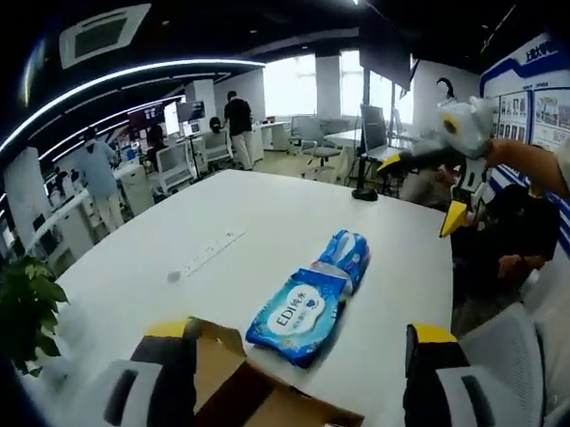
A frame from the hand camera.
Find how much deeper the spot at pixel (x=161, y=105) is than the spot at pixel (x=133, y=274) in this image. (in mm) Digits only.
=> 1918
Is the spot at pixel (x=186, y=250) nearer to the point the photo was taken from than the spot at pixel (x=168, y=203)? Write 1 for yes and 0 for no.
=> 1
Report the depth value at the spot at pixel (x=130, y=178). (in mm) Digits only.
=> 2164
